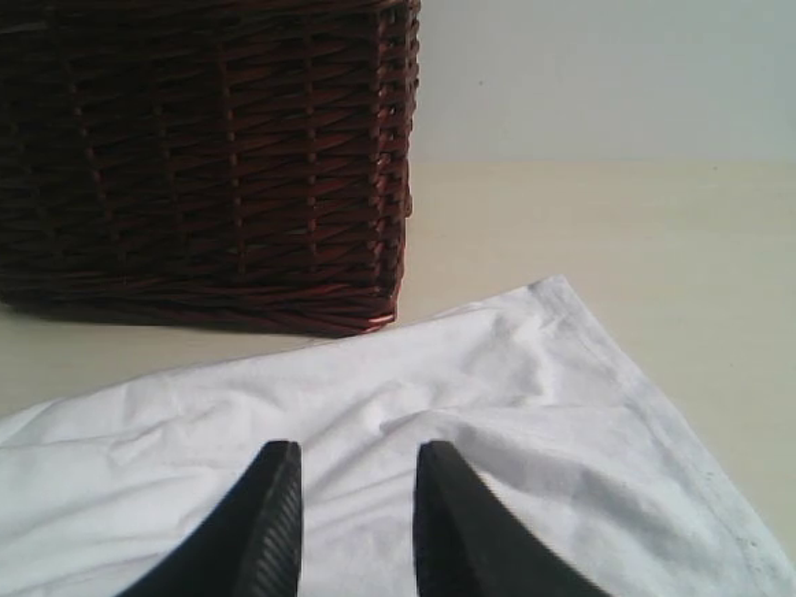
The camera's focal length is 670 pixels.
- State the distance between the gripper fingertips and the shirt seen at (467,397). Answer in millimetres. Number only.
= 275
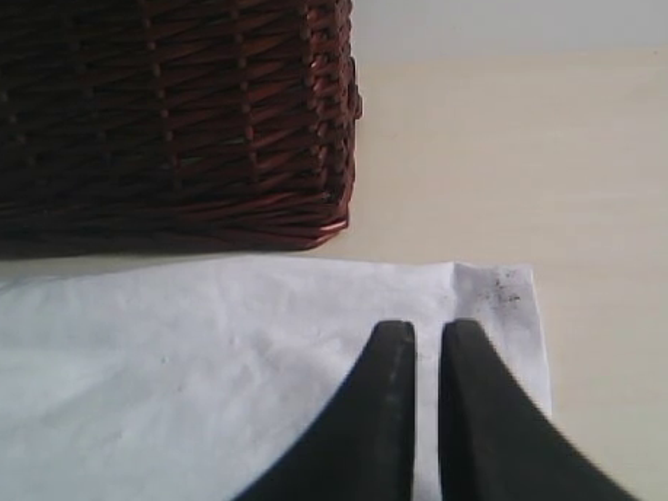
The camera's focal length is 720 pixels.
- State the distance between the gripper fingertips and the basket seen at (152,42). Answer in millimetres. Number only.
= 310
